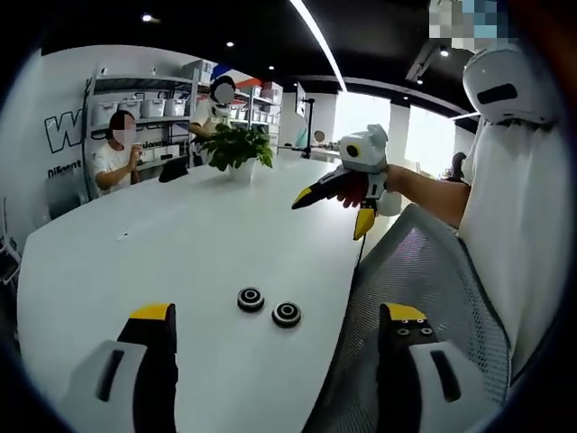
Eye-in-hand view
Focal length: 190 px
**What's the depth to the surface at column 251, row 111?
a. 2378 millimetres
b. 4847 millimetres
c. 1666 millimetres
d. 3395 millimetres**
d

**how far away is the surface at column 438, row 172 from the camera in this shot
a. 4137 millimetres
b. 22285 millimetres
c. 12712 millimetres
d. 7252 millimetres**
a

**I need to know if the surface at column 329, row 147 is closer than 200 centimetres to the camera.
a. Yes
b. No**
b

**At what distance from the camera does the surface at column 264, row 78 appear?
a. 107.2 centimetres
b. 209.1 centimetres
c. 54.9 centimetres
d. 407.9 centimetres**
d

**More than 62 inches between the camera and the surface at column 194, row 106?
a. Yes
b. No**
a

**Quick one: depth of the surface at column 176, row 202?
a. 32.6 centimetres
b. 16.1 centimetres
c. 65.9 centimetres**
c

